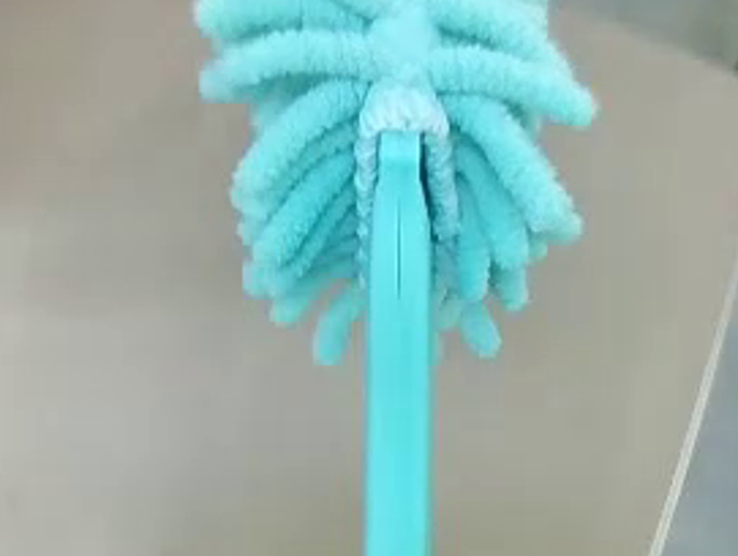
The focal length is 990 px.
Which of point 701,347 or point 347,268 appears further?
point 701,347

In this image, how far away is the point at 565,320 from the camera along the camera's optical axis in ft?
1.506

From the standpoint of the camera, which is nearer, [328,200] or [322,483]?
[328,200]

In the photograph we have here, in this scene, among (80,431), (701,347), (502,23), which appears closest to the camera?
(502,23)

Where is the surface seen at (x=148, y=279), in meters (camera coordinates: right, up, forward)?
(-0.100, 0.000, 0.438)

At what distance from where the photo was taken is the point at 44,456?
16.80 inches

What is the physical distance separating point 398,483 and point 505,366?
32.1 centimetres

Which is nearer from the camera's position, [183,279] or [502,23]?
[502,23]

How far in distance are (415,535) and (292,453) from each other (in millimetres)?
311

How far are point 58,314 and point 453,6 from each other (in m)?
0.324

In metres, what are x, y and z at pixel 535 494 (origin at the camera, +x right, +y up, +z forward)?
(0.079, -0.101, 0.453)

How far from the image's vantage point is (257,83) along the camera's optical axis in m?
0.158

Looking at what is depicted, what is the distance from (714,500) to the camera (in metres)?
1.305

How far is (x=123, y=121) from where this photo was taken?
443 mm

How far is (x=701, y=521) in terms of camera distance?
1300mm

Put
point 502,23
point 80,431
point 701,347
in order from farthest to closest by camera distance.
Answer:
point 701,347, point 80,431, point 502,23

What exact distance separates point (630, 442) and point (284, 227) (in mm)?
342

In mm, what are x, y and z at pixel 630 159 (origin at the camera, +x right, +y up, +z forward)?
(128, 60, 470)

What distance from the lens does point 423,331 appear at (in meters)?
0.145

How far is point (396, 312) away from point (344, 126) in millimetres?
32

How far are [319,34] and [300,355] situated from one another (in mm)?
302

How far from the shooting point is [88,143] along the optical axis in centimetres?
44.0

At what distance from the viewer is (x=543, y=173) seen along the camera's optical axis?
0.510 ft
